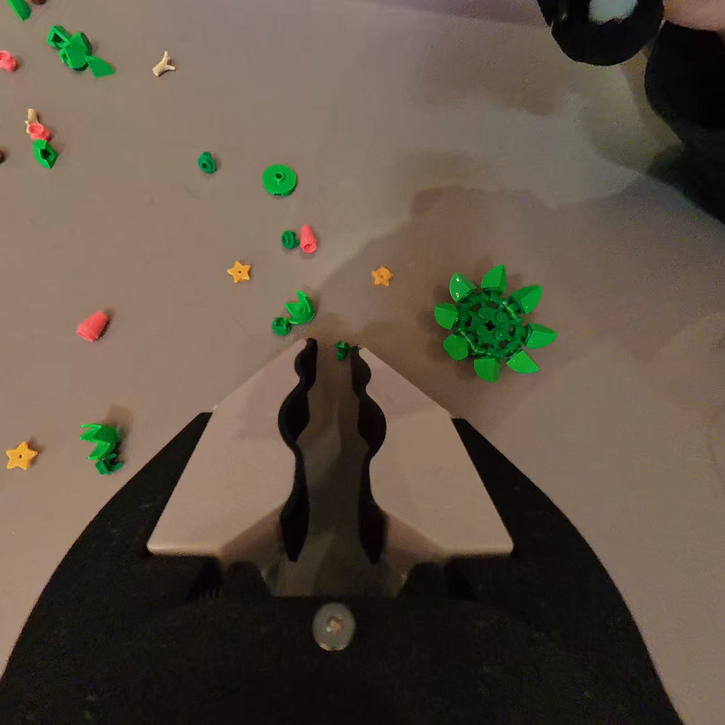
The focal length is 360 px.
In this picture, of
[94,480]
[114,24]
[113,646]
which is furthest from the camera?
[114,24]

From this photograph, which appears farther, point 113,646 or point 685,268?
point 685,268

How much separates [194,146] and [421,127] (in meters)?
0.118

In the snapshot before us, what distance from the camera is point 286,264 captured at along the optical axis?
0.548 ft

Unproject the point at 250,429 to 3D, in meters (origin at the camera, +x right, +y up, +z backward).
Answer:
(-0.029, -0.017, -0.088)

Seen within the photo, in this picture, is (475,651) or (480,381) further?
(480,381)

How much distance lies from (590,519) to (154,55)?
305 millimetres

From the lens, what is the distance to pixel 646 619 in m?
0.148

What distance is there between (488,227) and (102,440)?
197mm

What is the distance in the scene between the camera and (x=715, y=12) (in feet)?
0.422

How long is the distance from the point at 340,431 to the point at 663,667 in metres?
0.158

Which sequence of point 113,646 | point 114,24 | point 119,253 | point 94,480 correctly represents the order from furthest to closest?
1. point 114,24
2. point 119,253
3. point 94,480
4. point 113,646

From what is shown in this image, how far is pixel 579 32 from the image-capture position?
130 mm

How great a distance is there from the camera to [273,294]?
162mm

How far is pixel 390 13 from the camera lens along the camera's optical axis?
0.223 meters

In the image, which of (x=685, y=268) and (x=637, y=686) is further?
(x=685, y=268)

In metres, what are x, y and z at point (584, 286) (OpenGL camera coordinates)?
(0.110, 0.037, -0.191)

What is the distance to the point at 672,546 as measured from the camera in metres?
0.159

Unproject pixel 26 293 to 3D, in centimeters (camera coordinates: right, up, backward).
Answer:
(-14.1, 2.9, -14.2)

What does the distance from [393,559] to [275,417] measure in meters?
0.044

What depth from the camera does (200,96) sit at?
0.607 feet

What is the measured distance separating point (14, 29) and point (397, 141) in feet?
0.652

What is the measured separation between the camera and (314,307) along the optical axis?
163 mm
